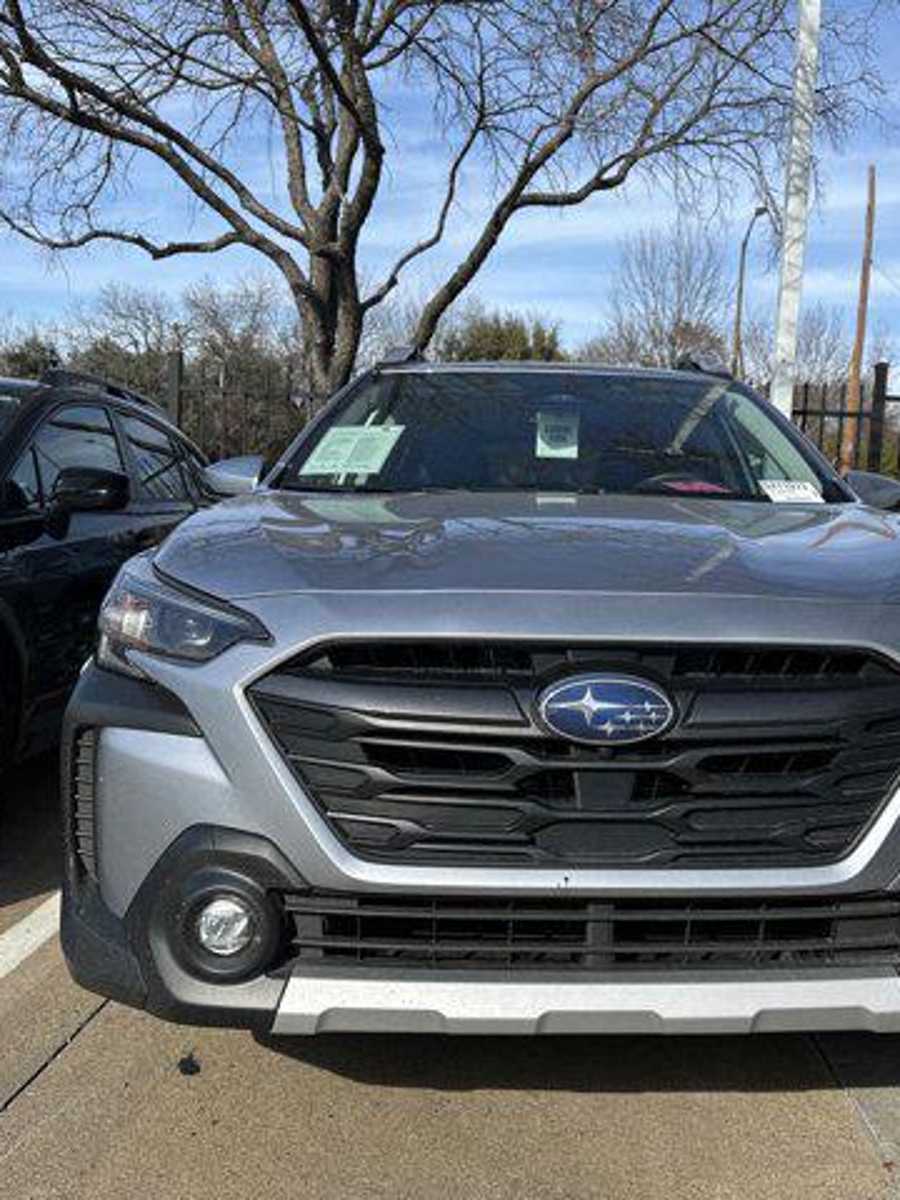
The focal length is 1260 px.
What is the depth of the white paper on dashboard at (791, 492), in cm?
372.7
